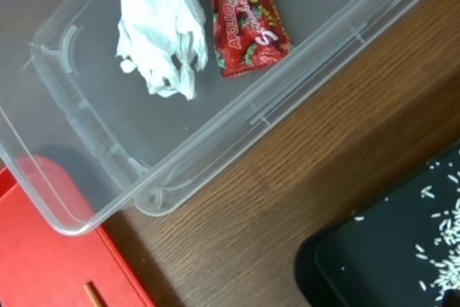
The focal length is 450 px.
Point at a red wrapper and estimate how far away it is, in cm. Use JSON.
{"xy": [253, 45], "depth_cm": 30.3}
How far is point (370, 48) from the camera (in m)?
0.30
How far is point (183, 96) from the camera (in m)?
0.34
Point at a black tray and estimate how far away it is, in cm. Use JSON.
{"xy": [360, 271], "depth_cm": 30.6}
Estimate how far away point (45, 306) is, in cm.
37.9
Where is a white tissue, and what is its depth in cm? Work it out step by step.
Position in the image: (162, 14)
Endpoints: (122, 19), (202, 24)
Span in pixels = √((202 − 122)² + (24 − 19)²) = 80 px
True span ≈ 5.9 cm
Distance from the camera = focal length × true span / span in pixels = 450 × 5.9 / 80 = 33.2 cm
